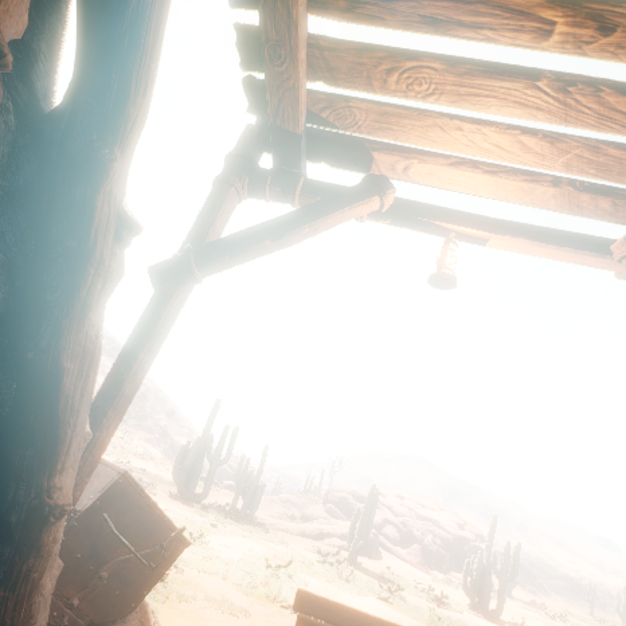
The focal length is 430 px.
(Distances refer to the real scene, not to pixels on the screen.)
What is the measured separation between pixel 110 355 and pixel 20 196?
62.9 meters

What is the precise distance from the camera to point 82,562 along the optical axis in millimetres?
3101

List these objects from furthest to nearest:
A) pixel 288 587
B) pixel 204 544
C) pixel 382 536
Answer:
pixel 382 536 → pixel 204 544 → pixel 288 587

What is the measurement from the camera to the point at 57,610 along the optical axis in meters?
2.90

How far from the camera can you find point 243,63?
341cm

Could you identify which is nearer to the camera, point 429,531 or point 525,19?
point 525,19

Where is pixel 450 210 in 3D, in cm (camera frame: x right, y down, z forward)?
(118, -87, 401)

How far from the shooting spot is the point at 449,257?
3.91m

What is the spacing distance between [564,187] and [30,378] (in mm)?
3976

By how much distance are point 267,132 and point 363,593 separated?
42.7ft

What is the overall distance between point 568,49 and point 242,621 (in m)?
7.79

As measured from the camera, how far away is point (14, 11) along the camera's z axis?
1304 mm

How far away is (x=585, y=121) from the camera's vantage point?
125 inches

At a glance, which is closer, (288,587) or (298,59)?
(298,59)

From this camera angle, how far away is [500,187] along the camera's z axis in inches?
152

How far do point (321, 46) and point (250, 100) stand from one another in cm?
80

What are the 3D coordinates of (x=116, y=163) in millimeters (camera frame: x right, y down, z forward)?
(-886, -660, 1906)

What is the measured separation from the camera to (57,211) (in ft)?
6.09

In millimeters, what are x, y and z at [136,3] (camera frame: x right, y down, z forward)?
(-764, -1309, 1892)

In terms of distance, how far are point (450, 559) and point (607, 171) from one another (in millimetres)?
29528

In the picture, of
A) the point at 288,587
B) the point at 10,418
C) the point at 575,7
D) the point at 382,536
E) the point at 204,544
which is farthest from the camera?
the point at 382,536

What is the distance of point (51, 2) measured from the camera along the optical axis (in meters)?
1.96

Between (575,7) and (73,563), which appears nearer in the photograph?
(575,7)
